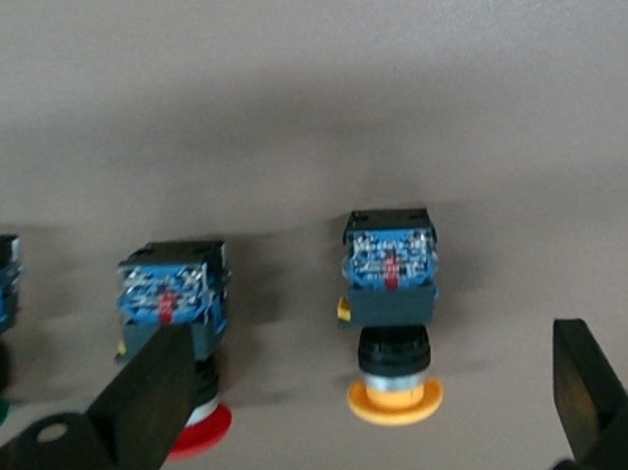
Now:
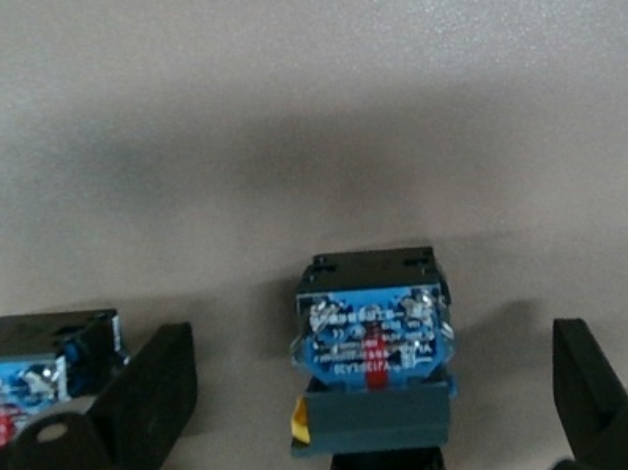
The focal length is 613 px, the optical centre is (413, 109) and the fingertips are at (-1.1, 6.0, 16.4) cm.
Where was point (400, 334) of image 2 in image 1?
[406, 257]
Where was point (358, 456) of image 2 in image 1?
[378, 329]
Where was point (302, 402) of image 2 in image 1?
[345, 297]
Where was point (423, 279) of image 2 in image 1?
[421, 226]
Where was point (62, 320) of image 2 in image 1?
[193, 246]
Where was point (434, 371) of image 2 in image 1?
[425, 280]
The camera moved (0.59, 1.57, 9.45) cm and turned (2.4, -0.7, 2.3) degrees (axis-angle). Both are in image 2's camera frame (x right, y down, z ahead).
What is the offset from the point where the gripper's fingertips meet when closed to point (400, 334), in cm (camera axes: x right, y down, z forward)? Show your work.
Same point in image 1: (406, 257)
Lens distortion: small
Without the rotation = (406, 257) rotated by (-2.4, 0.7, -2.3) degrees = (420, 284)
Parallax in y = 284 - 334 = -50 px
Pixels from centre = 284 - 109 = 175 px
Depth = (focal length · move down - pixels from centre · move ahead) / parallax = (613 · 1.57 - 175 · 9.45) / (-50) = (962.41 - 1653.75) / (-50) = -691.34 / (-50) = 13.8 cm
Right of the camera = (x - centre x) · depth / focal length = (400 - 413) · 13.8 / 613 = -0.3 cm
Down from the camera = (y - centre y) · depth / focal length = (334 - 109) · 13.8 / 613 = 5.1 cm
From the fingertips = (right, down, depth) - fingertips = (-0.3, 5.1, 13.8) - (-1.1, 6.0, 16.4) = (0.8, -0.9, -2.6) cm
Would closing now pinch that exact spot? maybe
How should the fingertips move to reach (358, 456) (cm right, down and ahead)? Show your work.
Same point in image 1: (378, 329)
Lens distortion: small
Without the rotation = (378, 329) rotated by (-2.4, 0.7, -2.3) degrees = (395, 359)
Parallax in y = 359 - 456 = -97 px
Pixels from centre = 359 - 109 = 250 px
Depth = (focal length · move down - pixels from centre · move ahead) / parallax = (613 · 1.57 - 250 · 9.45) / (-97) = (962.41 - 2362.5) / (-97) = -1400.09 / (-97) = 14.4 cm
Right of the camera = (x - centre x) · depth / focal length = (358 - 413) · 14.4 / 613 = -1.3 cm
Down from the camera = (y - centre y) · depth / focal length = (456 - 109) · 14.4 / 613 = 8.2 cm
From the fingertips = (right, down, depth) - fingertips = (-1.3, 8.2, 14.4) - (-1.1, 6.0, 16.4) = (-0.2, 2.2, -2.0) cm
Would closing now pinch that exact spot? no
